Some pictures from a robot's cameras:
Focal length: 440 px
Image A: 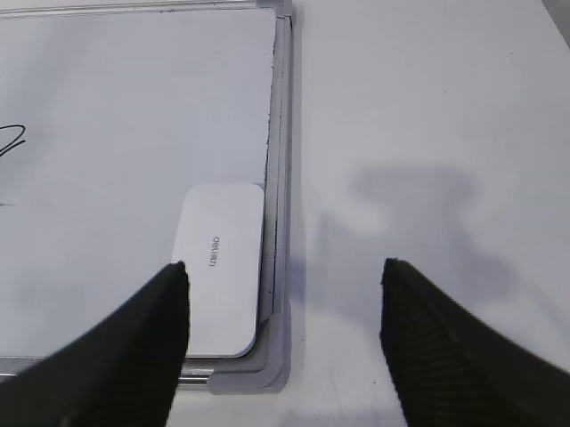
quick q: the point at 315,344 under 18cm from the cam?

no

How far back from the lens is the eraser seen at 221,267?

30.1cm

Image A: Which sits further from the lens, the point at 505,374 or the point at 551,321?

the point at 551,321

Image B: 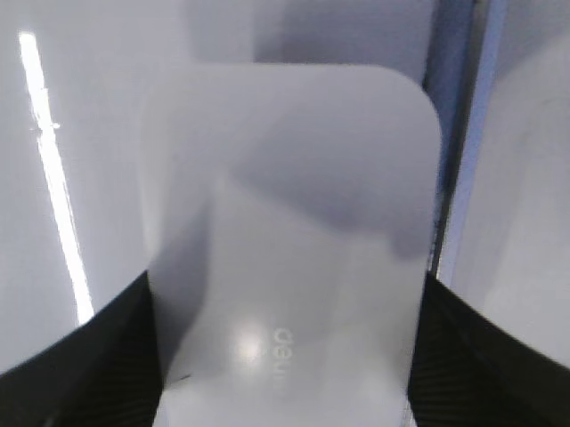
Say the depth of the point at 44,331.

18.4cm

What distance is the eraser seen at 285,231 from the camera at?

9.4cm

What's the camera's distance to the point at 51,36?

12.8cm

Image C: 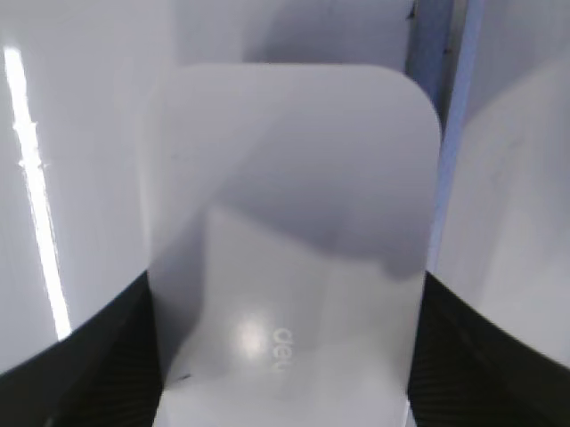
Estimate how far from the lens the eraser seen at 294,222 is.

9.5cm

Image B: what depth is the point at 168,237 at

9.5cm

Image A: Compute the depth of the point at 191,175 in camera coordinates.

39.1cm

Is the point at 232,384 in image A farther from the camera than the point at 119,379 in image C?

yes

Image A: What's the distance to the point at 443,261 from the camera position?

34.2cm

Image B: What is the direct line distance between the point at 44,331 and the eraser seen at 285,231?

14.3cm

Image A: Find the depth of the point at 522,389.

6.5cm

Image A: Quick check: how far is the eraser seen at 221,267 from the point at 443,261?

17.2cm

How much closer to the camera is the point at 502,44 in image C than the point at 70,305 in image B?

4.8cm

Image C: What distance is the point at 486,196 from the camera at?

14.8cm

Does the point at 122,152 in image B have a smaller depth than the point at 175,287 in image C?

no

